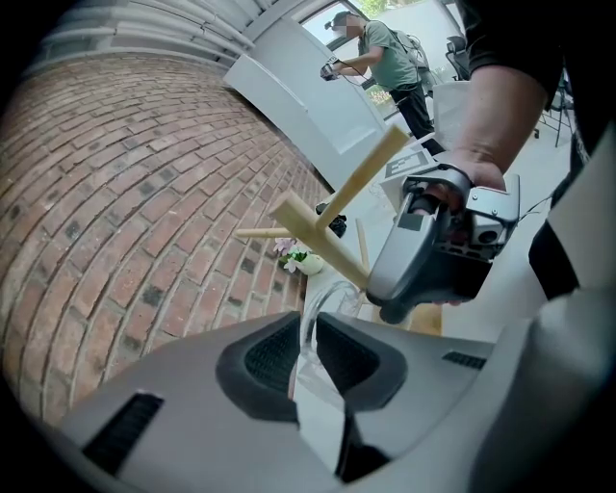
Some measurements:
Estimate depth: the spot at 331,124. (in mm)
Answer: roughly 1781 millimeters
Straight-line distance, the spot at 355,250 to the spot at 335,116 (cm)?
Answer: roughly 223.4 centimeters
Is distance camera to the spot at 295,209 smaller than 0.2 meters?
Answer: yep
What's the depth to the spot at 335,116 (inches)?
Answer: roughly 67.1 inches
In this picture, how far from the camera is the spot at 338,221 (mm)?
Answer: roughly 546 millimeters
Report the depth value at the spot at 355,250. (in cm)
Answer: roughly 49.7 centimeters
